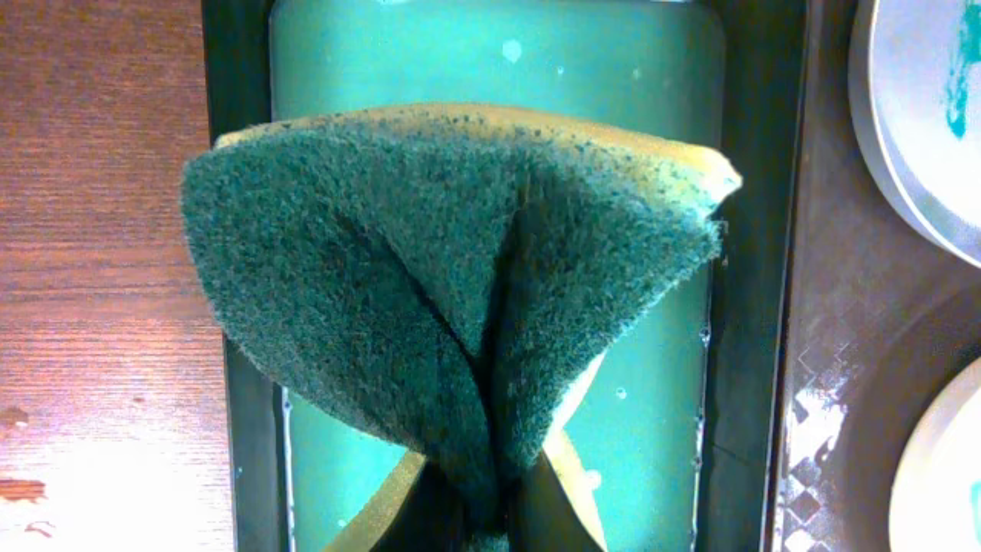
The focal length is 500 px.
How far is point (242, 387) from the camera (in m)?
0.166
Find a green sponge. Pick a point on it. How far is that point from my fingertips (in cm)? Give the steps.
Where the fingertips would meet: pixel (486, 453), depth ≈ 9.5 cm
Green sponge: pixel (440, 244), depth ≈ 6.6 cm
Ahead = object depth − fingertip depth = 6.6 − 9.5 = -2.9 cm
Right of the fingertips ≈ -0.6 cm
Down from the fingertips ≈ -3.8 cm
Total distance = √(ahead² + right² + down²) = √((-2.9)² + (-0.6)² + (-3.8)²) = 4.8 cm
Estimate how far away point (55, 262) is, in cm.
18.8
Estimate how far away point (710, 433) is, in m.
0.208
